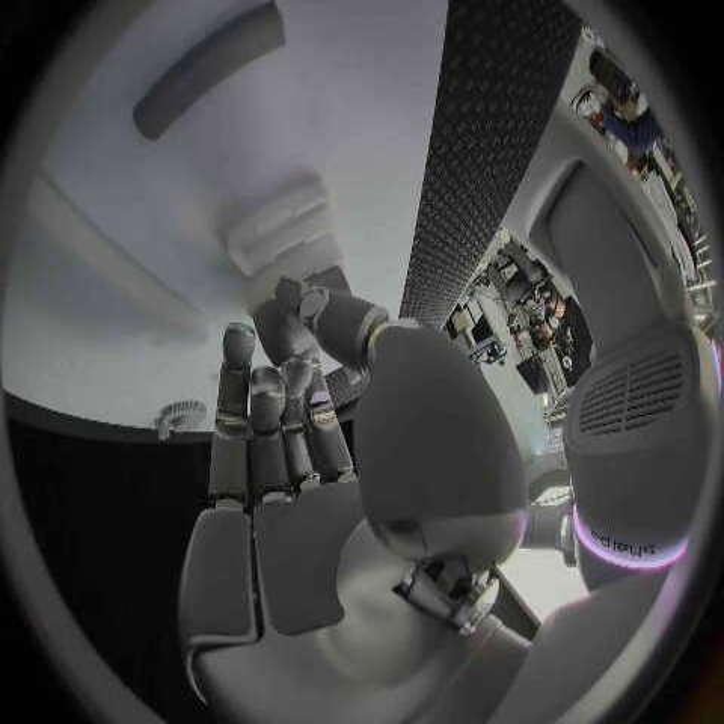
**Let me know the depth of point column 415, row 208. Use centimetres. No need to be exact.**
13 cm

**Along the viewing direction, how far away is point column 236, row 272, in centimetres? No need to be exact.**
11 cm

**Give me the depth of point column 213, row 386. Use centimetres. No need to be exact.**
20 cm

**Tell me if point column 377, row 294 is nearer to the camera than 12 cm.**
no

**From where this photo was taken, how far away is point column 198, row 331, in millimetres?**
125 mm

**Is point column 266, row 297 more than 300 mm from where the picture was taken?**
no

